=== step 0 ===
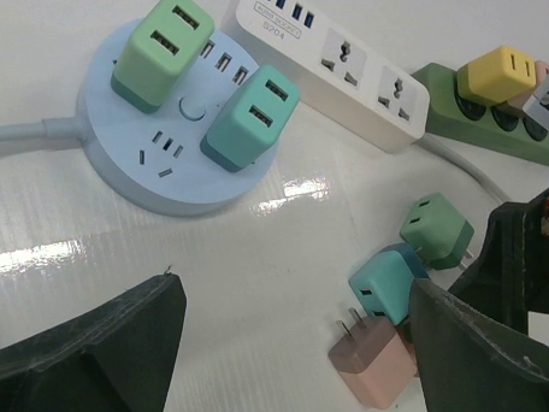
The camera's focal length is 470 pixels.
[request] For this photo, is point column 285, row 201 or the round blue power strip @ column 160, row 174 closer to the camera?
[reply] The round blue power strip @ column 160, row 174
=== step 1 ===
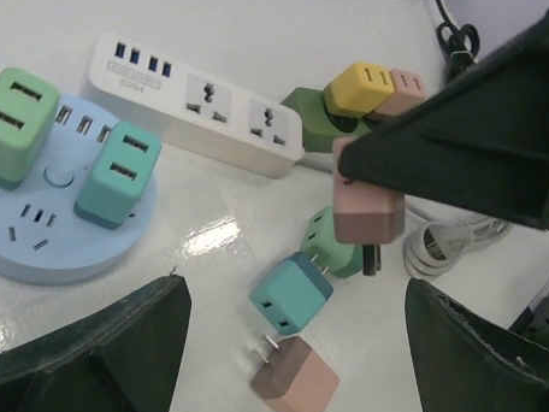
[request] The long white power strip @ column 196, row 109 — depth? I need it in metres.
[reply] 0.337 meters
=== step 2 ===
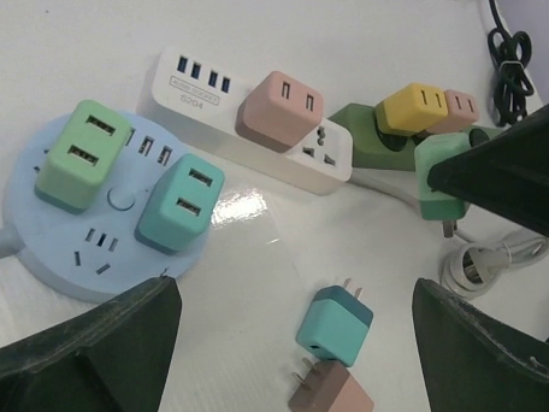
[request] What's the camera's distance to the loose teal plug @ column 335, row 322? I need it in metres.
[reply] 0.318 meters
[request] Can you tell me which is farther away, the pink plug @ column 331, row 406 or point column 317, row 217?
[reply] Point column 317, row 217
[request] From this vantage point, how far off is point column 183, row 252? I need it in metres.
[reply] 0.273 meters
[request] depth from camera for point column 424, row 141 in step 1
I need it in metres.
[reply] 0.173 meters
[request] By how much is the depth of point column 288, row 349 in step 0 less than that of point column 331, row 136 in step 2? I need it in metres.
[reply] 0.078 meters
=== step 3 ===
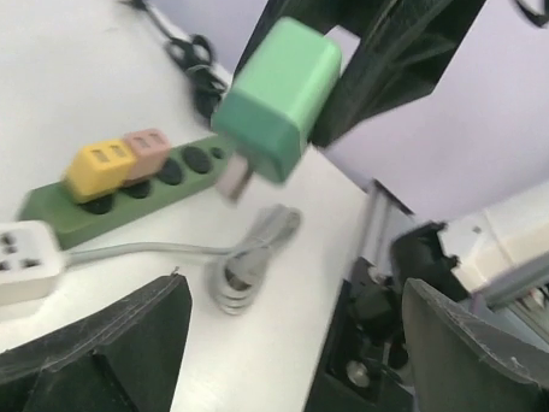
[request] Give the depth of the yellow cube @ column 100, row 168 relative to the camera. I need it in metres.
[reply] 0.362 meters
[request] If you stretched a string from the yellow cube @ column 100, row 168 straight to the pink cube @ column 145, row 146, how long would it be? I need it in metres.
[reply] 0.051 meters
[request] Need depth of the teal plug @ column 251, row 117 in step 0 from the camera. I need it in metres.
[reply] 0.224 meters
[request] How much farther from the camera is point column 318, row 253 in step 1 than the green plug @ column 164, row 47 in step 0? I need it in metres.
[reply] 0.145 meters
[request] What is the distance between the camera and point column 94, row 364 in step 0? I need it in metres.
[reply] 0.090 meters
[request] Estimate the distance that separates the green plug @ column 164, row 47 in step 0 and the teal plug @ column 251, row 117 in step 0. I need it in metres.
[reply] 0.047 meters
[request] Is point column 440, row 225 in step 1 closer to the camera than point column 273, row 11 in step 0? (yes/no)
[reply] No
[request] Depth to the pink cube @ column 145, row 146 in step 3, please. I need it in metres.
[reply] 0.403 meters
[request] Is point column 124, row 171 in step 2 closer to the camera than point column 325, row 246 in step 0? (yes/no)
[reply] Yes
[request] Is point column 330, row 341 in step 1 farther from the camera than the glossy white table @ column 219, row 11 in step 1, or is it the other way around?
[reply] The glossy white table @ column 219, row 11 in step 1
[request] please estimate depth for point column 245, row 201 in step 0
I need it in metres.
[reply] 0.295 meters
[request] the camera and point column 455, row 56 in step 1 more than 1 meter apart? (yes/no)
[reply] No
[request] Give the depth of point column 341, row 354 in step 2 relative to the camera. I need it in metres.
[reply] 0.313 meters
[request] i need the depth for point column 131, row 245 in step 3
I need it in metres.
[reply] 0.422 meters
